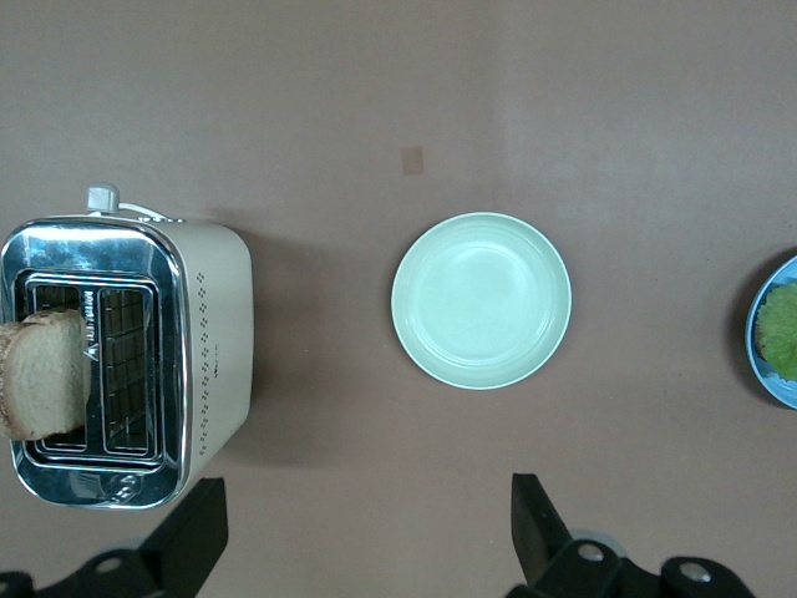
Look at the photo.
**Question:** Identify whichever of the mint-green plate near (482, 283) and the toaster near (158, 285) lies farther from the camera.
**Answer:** The mint-green plate.

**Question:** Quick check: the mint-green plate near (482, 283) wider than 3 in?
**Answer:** Yes.

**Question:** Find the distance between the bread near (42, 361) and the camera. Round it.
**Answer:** 15 in.

